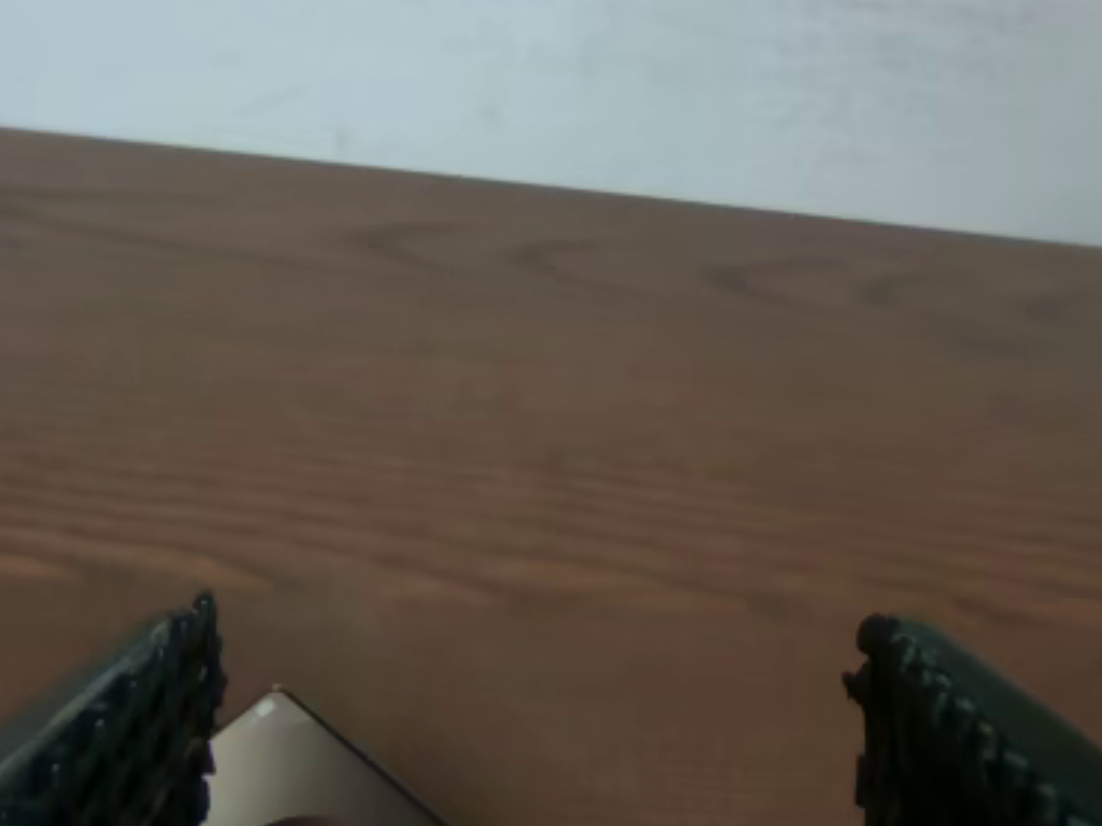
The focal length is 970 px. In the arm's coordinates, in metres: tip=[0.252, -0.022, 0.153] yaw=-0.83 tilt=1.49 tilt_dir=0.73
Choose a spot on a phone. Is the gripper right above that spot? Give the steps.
Phone: at (303, 797)
Going straight down, the gripper lands: below the image
Gap right in the image ≈ -0.043 m
Gap up in the image ≈ 0.082 m
Image right, in the arm's axes = (cos(yaw), sin(yaw)) = (cos(-0.83), sin(-0.83)) = (0.675, -0.738)
Image up, in the arm's axes = (-sin(yaw), cos(yaw)) = (0.738, 0.675)
Move = gap right × image right + gap up × image up = -0.043 × (0.675, -0.738) + 0.082 × (0.738, 0.675) = (0.031, 0.087) m
New position = tip + move = (0.252, -0.022) + (0.031, 0.087) = (0.283, 0.065) m
Length of the move = √(0.031² + 0.087²) = 0.092 m
Lined up (within 0.02 m)? 0.092 ≥ 0.02, so no
